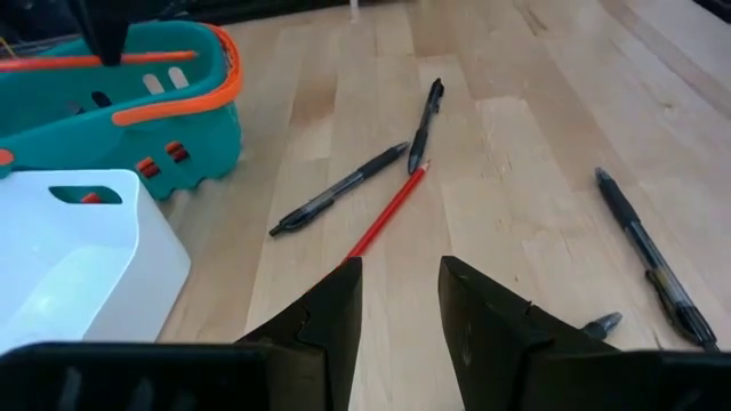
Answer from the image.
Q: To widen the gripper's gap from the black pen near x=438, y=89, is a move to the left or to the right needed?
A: left
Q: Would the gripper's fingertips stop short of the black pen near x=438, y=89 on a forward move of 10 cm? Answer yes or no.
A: yes
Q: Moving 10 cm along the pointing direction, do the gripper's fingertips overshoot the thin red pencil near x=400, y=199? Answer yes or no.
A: no
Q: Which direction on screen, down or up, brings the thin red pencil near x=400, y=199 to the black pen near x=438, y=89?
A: up
